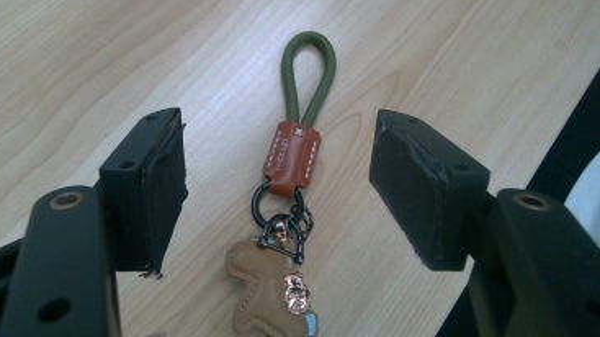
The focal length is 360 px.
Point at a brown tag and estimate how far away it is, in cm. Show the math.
Location: (288, 164)
Opposite edges: (279, 195), (302, 125)
Span in the image = √((302 − 279)² + (195 − 125)²) = 74 px
True span ≈ 4.0 cm
Depth = focal length × true span / span in the image = 360 × 4.0 / 74 = 19.5 cm
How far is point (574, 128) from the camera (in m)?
0.220
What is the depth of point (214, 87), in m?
0.210
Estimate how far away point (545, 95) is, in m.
0.226
